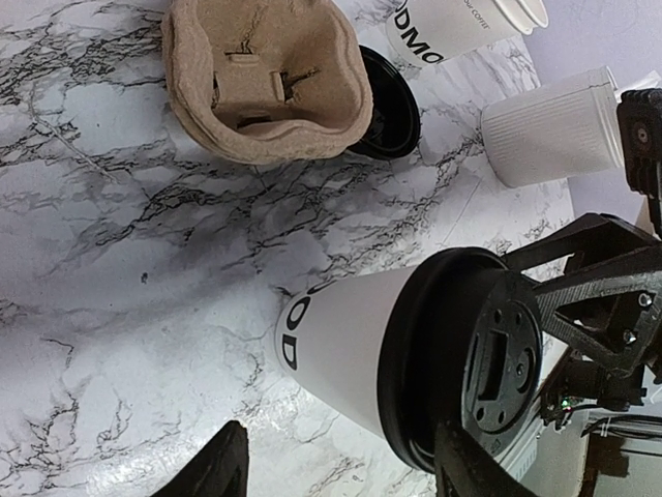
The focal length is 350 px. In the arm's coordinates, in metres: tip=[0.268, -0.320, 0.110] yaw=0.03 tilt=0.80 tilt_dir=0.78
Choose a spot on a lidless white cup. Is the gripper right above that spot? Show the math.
Lidless white cup: pixel (430, 31)
Where the gripper would land: (227, 369)
Error right in the image ≈ 0.139 m
Error up in the image ≈ 0.247 m
Image right, in the arm's axes = (cos(yaw), sin(yaw)) = (cos(0.03), sin(0.03)) = (1.000, 0.030)
Image up, in the arm's axes = (-sin(yaw), cos(yaw)) = (-0.030, 1.000)
Move = error right × image right + error up × image up = 0.139 × (1.000, 0.030) + 0.247 × (-0.030, 1.000) = (0.132, 0.251) m
Target = tip + move = (0.268, -0.320) + (0.132, 0.251) = (0.400, -0.069) m
Distance to move = √(0.132² + 0.251²) = 0.284 m
Lined up (within 0.02 m)? 0.284 ≥ 0.02, so no
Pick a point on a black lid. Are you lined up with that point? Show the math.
Black lid: pixel (391, 137)
Where the gripper would land: (227, 369)
Error right in the image ≈ 0.117 m
Error up in the image ≈ 0.153 m
Image right, in the arm's axes = (cos(yaw), sin(yaw)) = (cos(0.03), sin(0.03)) = (1.000, 0.030)
Image up, in the arm's axes = (-sin(yaw), cos(yaw)) = (-0.030, 1.000)
Move = error right × image right + error up × image up = 0.117 × (1.000, 0.030) + 0.153 × (-0.030, 1.000) = (0.112, 0.157) m
Target = tip + move = (0.268, -0.320) + (0.112, 0.157) = (0.380, -0.163) m
Distance to move = √(0.112² + 0.157²) = 0.193 m
Lined up (within 0.02 m)? 0.193 ≥ 0.02, so no
